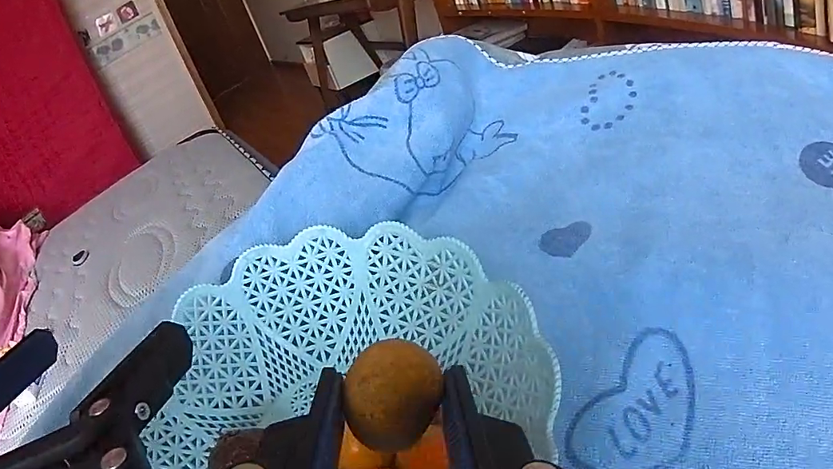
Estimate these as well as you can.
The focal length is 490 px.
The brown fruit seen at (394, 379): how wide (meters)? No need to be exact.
That'd be about 0.02 m.
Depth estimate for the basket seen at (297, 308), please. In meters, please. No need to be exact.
About 0.28 m from the camera.
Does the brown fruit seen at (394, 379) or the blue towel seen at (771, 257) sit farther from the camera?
It's the blue towel.
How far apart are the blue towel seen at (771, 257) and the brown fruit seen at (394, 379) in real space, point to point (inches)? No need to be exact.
About 9 in apart.
